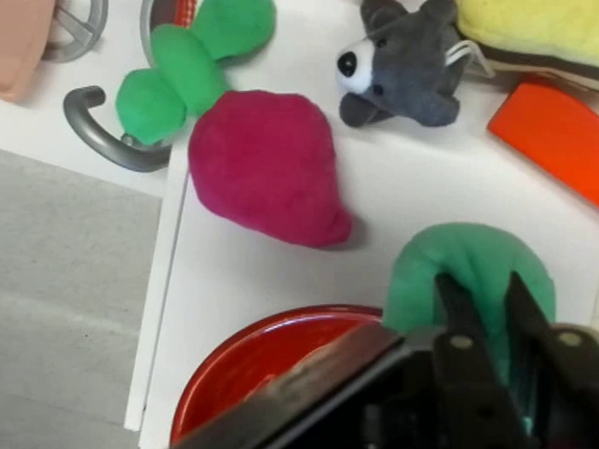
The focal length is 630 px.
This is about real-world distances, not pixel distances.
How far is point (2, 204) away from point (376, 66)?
49.68 inches

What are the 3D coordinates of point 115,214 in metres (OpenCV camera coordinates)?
(-0.351, -0.018, 1.269)

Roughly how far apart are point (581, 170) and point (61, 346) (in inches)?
51.73

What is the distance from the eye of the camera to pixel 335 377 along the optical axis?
10.7 centimetres

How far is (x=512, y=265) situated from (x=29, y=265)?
4.350 feet

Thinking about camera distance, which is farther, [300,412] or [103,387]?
[103,387]

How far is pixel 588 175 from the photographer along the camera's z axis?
242mm

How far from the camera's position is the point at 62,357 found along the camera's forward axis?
4.521 feet

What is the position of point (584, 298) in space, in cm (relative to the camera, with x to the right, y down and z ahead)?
(12.7, 3.3, 26.7)

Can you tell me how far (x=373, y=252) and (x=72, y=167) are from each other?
549mm

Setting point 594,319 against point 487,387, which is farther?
point 594,319

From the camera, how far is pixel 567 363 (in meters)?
0.116

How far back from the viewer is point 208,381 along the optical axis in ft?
0.872

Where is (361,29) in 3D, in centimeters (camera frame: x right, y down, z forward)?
(2.7, -8.2, 26.6)

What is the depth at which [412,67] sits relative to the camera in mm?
214

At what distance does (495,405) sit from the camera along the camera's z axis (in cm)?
9.7

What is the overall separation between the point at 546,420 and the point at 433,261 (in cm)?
5.9

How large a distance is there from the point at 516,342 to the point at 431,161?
14.2 centimetres

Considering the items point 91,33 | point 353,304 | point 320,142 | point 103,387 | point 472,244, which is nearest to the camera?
point 472,244

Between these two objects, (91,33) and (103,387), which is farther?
(103,387)

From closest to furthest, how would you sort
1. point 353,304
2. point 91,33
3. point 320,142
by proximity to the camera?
point 320,142
point 353,304
point 91,33

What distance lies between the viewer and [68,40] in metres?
0.701

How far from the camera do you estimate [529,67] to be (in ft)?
0.725
